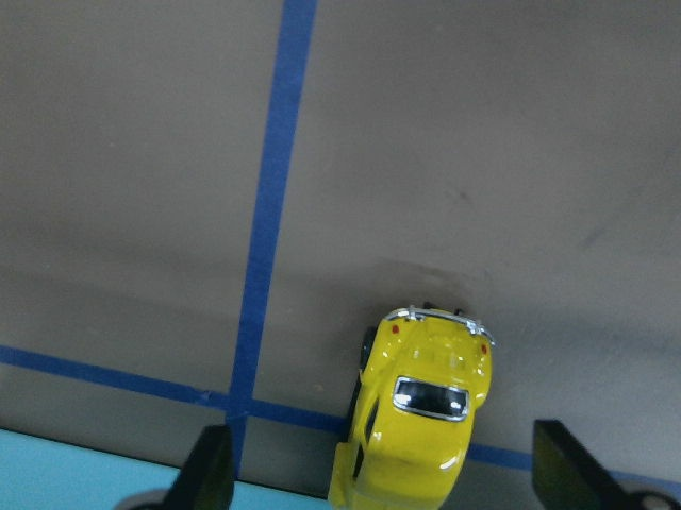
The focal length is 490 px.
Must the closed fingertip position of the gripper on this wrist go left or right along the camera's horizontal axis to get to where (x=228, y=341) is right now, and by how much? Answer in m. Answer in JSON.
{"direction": "left", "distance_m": 0.060}

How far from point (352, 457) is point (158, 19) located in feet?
0.552

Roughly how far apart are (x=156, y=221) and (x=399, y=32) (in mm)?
110

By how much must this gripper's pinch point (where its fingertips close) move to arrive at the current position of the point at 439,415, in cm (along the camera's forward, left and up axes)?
(0.4, -2.0, 0.5)

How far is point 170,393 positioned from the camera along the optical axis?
0.219 meters

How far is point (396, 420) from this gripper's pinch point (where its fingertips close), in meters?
0.008

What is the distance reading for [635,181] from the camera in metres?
0.166

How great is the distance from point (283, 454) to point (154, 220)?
0.122 metres

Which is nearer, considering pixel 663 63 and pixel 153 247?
pixel 663 63

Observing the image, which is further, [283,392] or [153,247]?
[283,392]

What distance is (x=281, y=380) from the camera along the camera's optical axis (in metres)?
0.212

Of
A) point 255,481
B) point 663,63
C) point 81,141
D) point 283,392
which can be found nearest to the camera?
point 663,63

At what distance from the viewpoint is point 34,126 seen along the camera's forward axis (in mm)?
175

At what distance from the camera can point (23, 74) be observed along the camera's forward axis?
16.8 cm

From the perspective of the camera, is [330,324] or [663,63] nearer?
[663,63]

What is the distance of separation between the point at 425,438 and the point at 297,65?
130 millimetres

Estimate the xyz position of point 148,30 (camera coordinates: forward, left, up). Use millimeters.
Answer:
(159, 64, 72)

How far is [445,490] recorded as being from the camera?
6.57 inches

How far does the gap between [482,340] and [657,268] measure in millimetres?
69

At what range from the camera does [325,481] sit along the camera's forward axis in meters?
0.232

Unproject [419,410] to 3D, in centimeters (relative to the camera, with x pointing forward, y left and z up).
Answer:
(16.4, -2.4, -5.3)

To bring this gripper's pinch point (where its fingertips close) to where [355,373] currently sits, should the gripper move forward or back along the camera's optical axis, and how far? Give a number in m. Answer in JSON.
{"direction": "forward", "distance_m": 0.048}

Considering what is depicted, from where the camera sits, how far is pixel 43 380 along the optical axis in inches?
8.77

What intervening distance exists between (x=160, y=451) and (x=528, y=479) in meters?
0.172

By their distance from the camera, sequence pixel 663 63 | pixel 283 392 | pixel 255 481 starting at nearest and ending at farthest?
pixel 663 63
pixel 283 392
pixel 255 481

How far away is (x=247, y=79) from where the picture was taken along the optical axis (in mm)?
163

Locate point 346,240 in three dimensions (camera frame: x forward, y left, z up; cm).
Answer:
(18.3, 0.0, 0.4)
